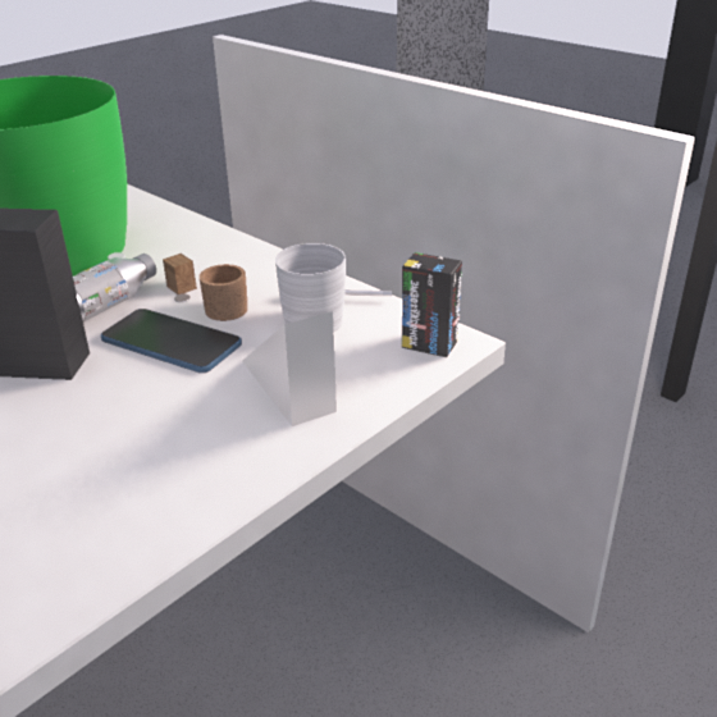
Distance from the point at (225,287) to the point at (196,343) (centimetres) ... 7 centimetres
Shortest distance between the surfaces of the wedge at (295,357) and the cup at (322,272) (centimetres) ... 3 centimetres
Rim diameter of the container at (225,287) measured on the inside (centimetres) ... 4 centimetres
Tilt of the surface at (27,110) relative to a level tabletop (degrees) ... 89°
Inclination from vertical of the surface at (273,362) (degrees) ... 0°
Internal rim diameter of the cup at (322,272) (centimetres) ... 7 centimetres
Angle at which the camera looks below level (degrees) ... 33°
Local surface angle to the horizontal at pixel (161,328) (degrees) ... 0°
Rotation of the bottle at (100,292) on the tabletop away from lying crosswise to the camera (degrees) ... 53°
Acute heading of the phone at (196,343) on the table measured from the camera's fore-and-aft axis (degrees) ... 61°
